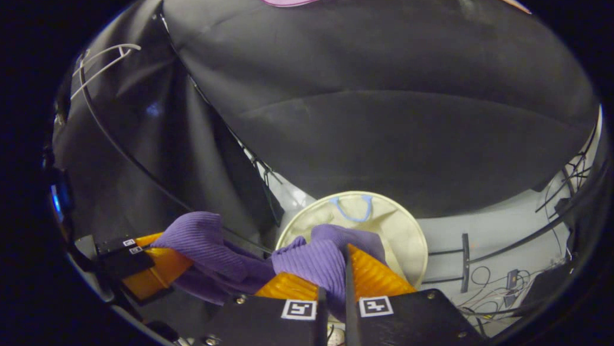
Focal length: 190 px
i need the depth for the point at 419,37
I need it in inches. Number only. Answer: 9.0
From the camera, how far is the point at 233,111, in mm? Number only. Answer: 511
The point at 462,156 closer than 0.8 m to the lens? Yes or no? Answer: yes
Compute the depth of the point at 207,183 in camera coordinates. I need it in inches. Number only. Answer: 22.0
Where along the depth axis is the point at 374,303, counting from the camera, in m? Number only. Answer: 0.060
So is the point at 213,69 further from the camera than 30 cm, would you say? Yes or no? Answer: yes
